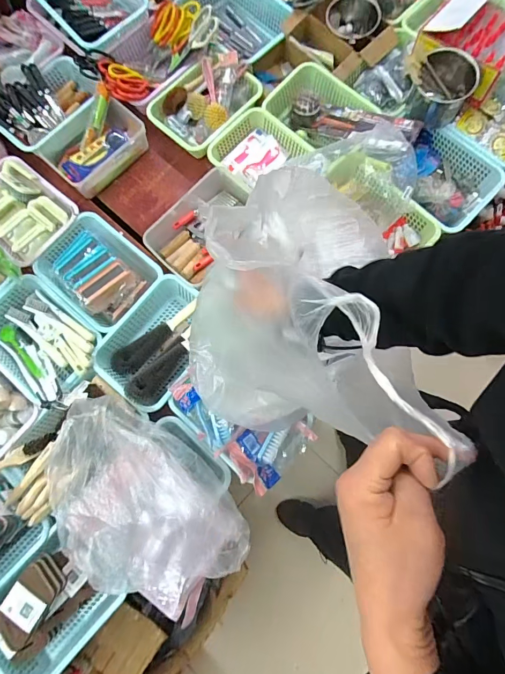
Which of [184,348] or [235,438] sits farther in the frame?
[184,348]

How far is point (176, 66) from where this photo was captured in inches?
46.55

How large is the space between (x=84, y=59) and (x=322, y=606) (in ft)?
6.371

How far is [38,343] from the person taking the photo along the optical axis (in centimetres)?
98.3

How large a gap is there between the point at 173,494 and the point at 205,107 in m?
1.077

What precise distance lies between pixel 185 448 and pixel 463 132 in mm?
1116

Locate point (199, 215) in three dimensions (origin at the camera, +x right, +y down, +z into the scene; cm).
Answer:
(-14.7, -33.4, 105.3)

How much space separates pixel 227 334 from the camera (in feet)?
2.244

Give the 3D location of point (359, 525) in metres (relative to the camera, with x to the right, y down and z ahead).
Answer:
(0.076, 0.132, 0.268)

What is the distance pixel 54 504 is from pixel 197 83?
1.205 m

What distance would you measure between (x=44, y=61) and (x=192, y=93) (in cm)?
50.3

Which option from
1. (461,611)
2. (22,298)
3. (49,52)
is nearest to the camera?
(461,611)

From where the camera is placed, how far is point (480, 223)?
4.077ft

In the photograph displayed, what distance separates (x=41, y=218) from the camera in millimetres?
1055

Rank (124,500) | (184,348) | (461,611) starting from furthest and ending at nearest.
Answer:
(184,348) → (124,500) → (461,611)

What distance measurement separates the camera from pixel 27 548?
0.876 m

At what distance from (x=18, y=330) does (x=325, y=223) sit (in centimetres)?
83.8

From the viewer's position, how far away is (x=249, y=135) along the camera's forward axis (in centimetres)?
112.9

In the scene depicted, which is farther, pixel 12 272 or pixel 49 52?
pixel 49 52

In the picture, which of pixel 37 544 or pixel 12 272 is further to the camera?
pixel 12 272

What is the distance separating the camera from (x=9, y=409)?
0.930 m

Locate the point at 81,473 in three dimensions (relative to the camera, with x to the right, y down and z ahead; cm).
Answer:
(-35.4, 28.1, 78.8)

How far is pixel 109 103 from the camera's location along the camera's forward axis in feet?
3.755
